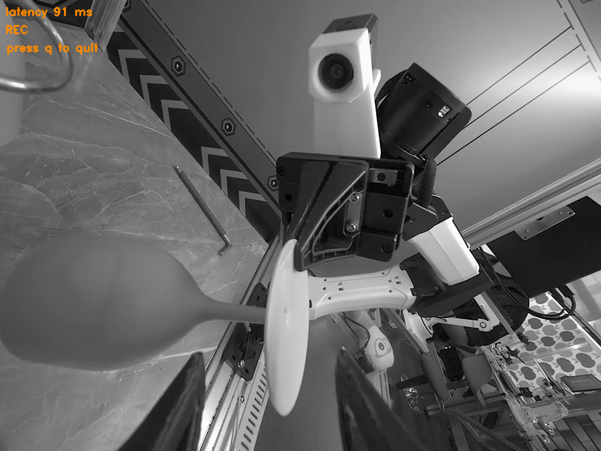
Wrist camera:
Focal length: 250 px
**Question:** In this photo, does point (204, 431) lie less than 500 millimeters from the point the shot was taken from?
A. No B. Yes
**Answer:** B. Yes

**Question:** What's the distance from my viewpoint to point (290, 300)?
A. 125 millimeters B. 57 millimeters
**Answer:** A. 125 millimeters

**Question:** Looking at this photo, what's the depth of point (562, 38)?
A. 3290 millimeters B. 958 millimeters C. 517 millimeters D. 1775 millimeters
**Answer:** C. 517 millimeters

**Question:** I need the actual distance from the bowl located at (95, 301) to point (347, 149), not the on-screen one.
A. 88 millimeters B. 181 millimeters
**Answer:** B. 181 millimeters

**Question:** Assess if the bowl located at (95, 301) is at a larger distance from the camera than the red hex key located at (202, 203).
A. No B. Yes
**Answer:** A. No

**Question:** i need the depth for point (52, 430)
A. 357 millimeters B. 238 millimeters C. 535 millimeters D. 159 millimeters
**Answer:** B. 238 millimeters

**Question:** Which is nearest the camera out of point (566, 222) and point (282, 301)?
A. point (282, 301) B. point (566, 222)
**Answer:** A. point (282, 301)

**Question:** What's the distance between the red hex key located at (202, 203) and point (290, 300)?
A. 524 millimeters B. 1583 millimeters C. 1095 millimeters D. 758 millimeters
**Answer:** A. 524 millimeters

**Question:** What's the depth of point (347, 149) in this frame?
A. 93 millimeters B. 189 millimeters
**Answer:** B. 189 millimeters

